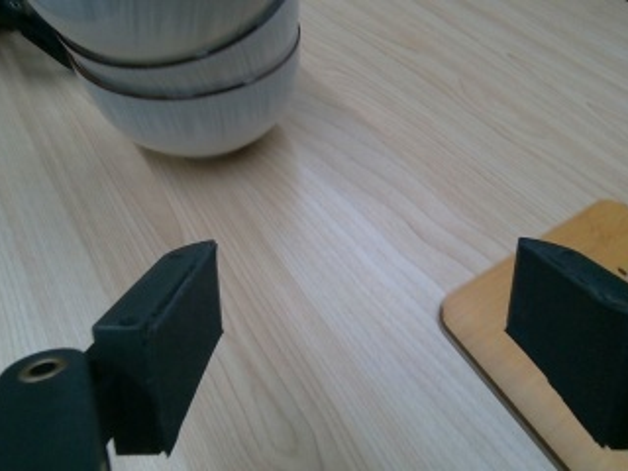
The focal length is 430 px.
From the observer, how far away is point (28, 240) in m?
0.216

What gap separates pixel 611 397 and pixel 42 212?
25.2cm

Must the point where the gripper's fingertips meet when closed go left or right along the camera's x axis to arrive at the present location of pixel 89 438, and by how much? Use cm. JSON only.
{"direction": "left", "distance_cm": 3.9}

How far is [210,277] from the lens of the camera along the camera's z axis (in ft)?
0.304

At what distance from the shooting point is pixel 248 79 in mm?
191

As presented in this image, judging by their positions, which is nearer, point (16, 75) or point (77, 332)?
point (77, 332)

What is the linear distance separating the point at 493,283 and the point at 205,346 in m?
0.158

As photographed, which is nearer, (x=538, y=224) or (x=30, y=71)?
(x=538, y=224)

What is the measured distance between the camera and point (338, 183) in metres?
0.245

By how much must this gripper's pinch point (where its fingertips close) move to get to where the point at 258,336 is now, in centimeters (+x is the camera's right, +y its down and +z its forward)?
(-3.7, 3.6, 7.6)

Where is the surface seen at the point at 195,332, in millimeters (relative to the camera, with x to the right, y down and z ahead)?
(-23, 19, 84)

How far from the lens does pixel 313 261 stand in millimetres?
212

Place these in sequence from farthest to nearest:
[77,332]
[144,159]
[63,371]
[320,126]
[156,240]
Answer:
[320,126] → [144,159] → [156,240] → [77,332] → [63,371]

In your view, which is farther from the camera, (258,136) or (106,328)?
(258,136)

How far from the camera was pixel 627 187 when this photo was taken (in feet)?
0.819

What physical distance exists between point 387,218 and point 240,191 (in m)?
0.083

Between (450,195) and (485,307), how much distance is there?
7.3 cm

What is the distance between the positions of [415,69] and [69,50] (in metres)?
0.229

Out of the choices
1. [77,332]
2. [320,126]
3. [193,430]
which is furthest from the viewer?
[320,126]

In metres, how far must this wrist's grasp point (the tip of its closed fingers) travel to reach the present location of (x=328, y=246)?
0.106

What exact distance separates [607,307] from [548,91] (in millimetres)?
291

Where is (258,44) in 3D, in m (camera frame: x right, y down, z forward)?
(-0.024, -0.082, 0.183)

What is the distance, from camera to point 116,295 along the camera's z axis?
199mm

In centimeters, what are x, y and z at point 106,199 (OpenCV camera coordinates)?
(-11.2, -2.0, 23.3)

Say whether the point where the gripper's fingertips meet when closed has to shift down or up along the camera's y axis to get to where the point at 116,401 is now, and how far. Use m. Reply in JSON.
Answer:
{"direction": "down", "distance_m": 0.018}

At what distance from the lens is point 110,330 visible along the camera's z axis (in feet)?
0.217

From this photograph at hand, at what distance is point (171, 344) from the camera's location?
0.073 m
